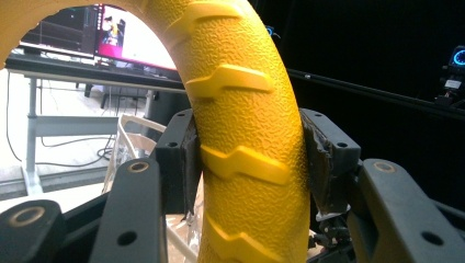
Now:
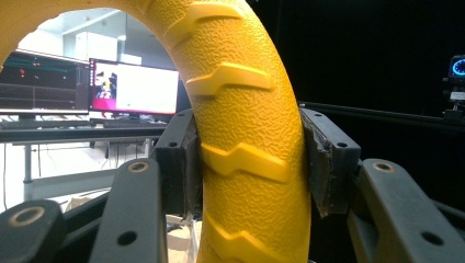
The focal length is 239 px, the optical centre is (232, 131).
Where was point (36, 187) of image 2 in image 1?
[40, 124]
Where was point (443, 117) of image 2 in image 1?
[435, 102]
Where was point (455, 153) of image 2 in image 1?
[437, 136]
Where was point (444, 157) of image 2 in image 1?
[427, 138]
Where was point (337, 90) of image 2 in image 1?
[343, 65]
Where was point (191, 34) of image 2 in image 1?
moved
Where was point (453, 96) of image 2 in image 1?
[448, 84]
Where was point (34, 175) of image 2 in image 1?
[37, 112]
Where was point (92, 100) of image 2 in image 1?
[98, 44]
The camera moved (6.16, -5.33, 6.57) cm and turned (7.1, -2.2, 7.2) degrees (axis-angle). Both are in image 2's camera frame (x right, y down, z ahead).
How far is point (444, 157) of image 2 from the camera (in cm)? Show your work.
Match in image 1: (427, 138)
Lens distortion: small
With the camera's turn undone = (427, 138) rotated by (-7.1, 2.2, -7.2) degrees = (445, 142)
Parallax in y = 142 − 157 = -15 px
Pixels from centre = 142 − 131 = 11 px
Depth = (focal length × move down − pixels from centre × move ahead) ÷ parallax = (239 × (-5.33) − 11 × 6.57) ÷ (-15) = (-1273.87 − 72.27) ÷ (-15) = -1346.14 ÷ (-15) = 89.7 cm
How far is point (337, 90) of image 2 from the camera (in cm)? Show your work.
Match in image 1: (343, 65)
Lens distortion: small
With the camera's turn undone = (343, 65) rotated by (-7.1, 2.2, -7.2) degrees = (344, 81)
Parallax in y = 81 − 90 = -9 px, too small to triangulate
Depth by eye ≈ 116.5 cm
